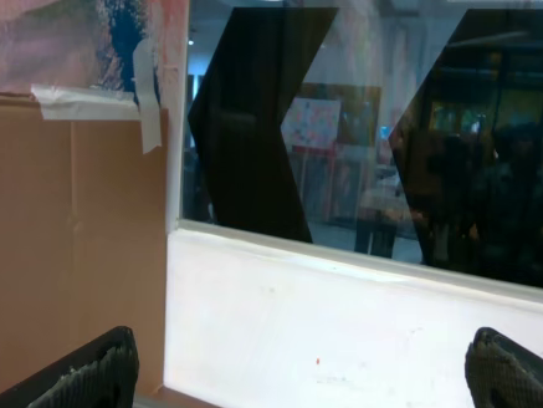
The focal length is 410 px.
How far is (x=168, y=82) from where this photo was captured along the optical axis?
752mm

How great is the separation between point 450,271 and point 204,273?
0.459 m

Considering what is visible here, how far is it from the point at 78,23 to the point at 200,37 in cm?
24.6

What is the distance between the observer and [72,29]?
570 millimetres

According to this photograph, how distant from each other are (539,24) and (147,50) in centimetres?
61.5

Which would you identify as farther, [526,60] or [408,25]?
[408,25]

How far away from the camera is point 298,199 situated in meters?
0.747

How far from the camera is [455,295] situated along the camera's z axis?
625 mm

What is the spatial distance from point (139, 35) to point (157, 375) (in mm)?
661

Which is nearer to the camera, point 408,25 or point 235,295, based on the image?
point 408,25

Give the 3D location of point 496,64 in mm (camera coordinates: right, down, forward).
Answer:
(342, -212, 588)

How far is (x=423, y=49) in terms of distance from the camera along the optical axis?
62.6 centimetres

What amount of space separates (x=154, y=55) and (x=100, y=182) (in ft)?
0.792

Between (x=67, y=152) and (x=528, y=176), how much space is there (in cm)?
68.3

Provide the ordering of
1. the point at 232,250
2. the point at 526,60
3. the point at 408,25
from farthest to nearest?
the point at 232,250 → the point at 408,25 → the point at 526,60

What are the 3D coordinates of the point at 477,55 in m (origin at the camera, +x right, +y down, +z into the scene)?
(0.317, -0.228, 0.596)

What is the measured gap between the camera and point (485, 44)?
59.0 centimetres

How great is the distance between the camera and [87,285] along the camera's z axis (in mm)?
654

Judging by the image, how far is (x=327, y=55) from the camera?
2.251ft

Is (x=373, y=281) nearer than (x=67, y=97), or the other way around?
(x=67, y=97)

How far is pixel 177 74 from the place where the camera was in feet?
2.523

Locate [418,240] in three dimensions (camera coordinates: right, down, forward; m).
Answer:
(0.252, 0.063, 0.675)

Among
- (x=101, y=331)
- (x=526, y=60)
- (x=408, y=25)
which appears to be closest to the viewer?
(x=526, y=60)
